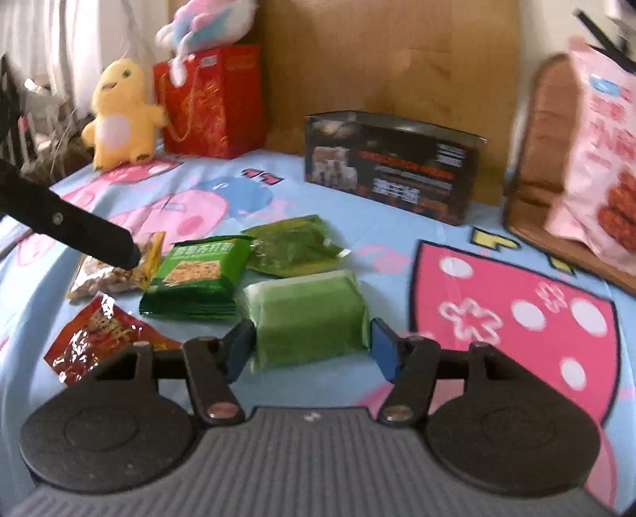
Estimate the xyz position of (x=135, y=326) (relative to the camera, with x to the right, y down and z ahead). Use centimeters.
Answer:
(-11.0, 4.6, 15.8)

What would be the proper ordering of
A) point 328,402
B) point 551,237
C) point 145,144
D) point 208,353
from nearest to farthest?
point 208,353 < point 328,402 < point 551,237 < point 145,144

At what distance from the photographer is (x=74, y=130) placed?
1.871 ft

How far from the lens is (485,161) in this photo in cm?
32.8

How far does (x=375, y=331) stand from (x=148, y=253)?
6.86 inches

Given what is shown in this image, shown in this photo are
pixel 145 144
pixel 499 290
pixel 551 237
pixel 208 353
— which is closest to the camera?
pixel 208 353

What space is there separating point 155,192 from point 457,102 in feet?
1.350

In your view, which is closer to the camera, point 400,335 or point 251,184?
point 400,335

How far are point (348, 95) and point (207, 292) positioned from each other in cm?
37.0

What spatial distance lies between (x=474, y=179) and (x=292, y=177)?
0.716 ft

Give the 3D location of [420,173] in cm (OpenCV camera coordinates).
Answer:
(10.6, -7.7, 26.3)

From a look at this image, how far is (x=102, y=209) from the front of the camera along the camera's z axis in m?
0.304

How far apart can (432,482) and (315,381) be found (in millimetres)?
104

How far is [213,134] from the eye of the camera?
44.7 cm

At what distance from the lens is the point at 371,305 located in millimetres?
177

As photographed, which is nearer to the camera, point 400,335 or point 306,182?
point 400,335

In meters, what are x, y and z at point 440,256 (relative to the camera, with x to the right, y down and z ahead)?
(0.103, 0.003, 0.219)

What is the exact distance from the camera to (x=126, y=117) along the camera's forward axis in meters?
0.414

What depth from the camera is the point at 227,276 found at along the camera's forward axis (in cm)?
17.7

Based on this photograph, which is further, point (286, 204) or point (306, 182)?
point (306, 182)

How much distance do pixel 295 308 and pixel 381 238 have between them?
0.138 metres

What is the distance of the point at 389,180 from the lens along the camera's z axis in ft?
0.944

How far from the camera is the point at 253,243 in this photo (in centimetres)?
21.8
